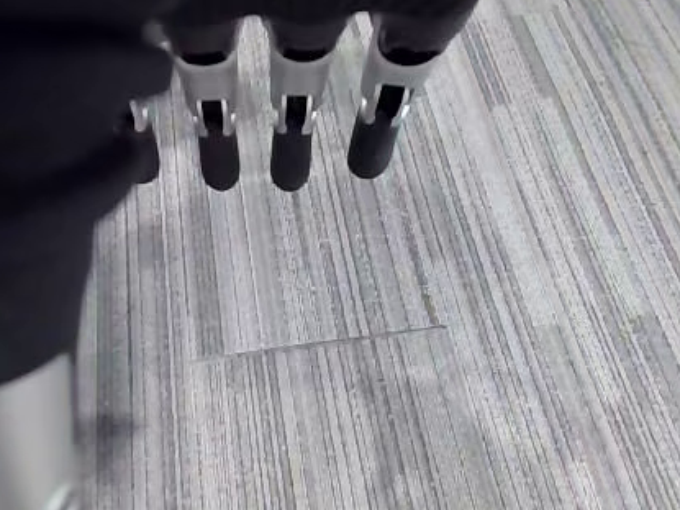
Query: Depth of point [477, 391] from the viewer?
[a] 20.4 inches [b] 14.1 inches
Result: [a]
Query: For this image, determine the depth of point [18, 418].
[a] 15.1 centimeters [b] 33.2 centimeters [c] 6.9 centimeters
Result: [c]
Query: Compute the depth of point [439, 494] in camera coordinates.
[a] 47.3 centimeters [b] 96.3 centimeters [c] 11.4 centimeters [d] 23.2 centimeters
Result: [a]
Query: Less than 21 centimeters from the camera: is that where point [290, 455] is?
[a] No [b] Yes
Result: [a]
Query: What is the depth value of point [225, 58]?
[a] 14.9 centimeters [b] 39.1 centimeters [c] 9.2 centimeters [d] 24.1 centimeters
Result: [a]
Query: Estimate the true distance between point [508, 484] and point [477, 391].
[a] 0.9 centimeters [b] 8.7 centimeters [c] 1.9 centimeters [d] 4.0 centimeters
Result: [b]
